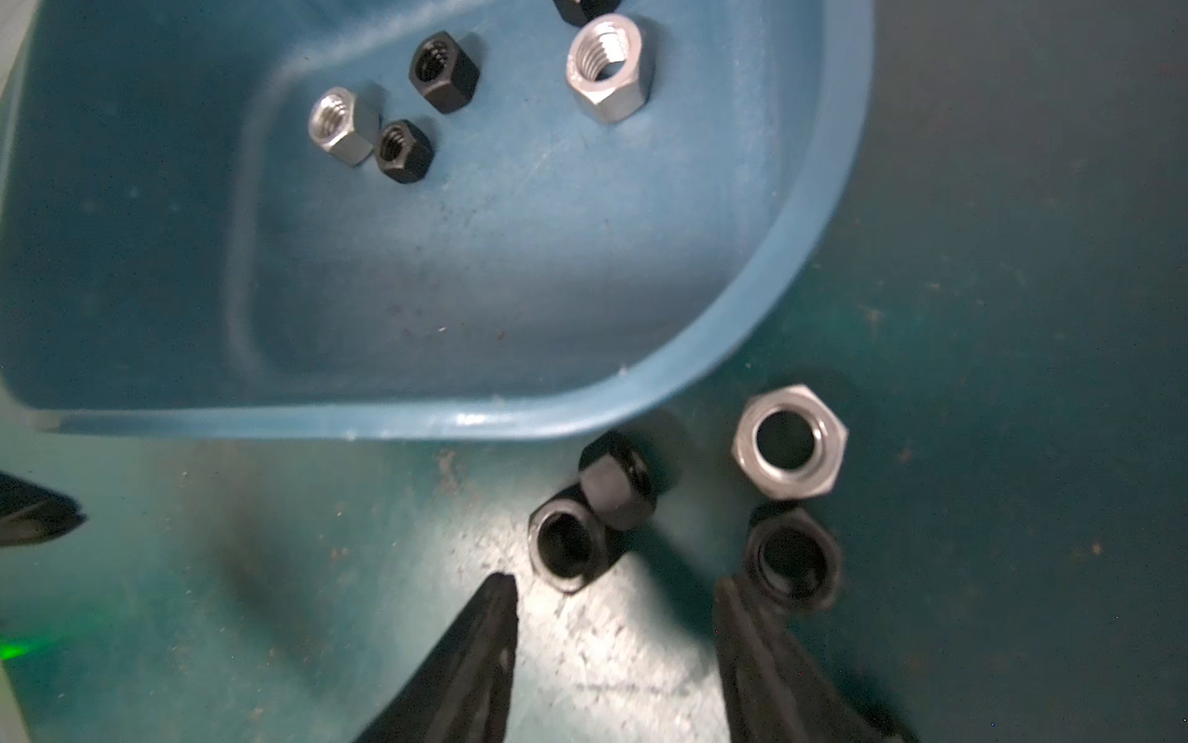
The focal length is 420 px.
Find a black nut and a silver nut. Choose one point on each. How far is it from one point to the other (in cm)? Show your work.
Black nut: pixel (443, 73), depth ≈ 15.1 cm
Silver nut: pixel (608, 42), depth ≈ 13.3 cm
Gap across the image ≈ 6.0 cm
Depth gap = 15.1 − 13.3 = 1.8 cm
Straight-line distance = √(gap across the image² + depth gap²) = √(6.0² + 1.8²) = 6.3 cm
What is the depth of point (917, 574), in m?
0.098
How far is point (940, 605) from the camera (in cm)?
9.6
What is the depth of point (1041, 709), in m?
0.088
